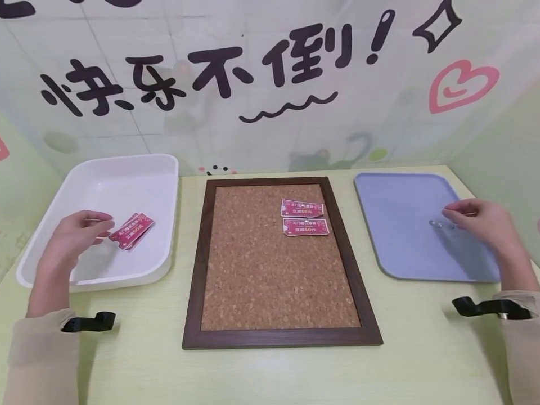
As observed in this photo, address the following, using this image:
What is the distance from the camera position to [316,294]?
0.445 m

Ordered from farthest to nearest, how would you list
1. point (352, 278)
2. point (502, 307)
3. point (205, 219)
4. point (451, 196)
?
point (451, 196)
point (205, 219)
point (352, 278)
point (502, 307)

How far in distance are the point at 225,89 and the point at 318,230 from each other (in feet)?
1.147

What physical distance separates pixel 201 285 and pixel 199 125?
35.7 cm

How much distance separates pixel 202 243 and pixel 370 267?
1.046 feet

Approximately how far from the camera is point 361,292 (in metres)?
0.449

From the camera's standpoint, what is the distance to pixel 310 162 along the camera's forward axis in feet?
2.178

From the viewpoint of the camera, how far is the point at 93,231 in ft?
1.297

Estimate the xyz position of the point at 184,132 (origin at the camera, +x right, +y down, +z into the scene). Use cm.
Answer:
(-18.8, -17.0, 56.0)

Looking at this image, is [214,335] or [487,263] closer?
[214,335]

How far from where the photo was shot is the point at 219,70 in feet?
1.472

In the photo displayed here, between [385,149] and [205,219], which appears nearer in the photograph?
[205,219]

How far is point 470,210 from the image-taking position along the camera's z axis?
0.493 m

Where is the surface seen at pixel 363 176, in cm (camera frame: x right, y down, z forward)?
(22.6, -6.9, 64.7)

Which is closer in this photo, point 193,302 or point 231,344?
point 231,344

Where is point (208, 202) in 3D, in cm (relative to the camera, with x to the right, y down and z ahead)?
(-13.9, 0.0, 58.5)

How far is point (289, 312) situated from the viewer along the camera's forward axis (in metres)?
0.424

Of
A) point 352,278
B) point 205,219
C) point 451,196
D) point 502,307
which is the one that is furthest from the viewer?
point 451,196

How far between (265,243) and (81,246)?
1.002 feet

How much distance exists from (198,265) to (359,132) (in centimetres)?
46.1

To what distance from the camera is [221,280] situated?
456 mm

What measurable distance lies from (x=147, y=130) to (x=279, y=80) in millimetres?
301

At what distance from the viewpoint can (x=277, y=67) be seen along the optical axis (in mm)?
457
